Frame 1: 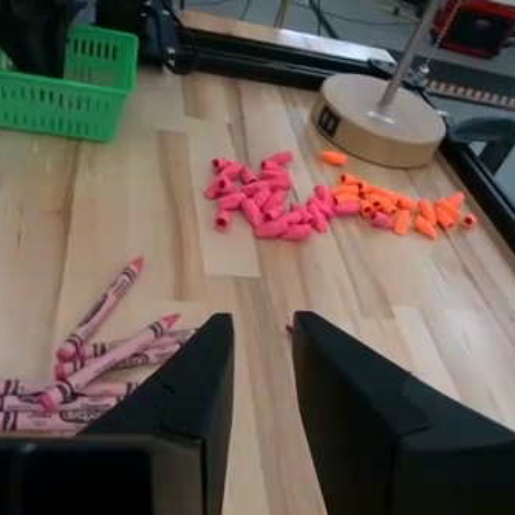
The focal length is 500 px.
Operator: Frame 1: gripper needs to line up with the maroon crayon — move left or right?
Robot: left
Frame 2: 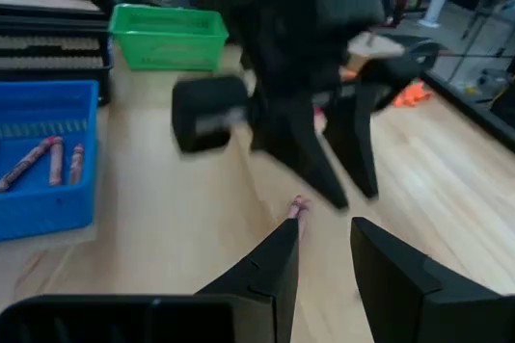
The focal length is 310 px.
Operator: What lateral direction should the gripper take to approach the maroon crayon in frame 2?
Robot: left
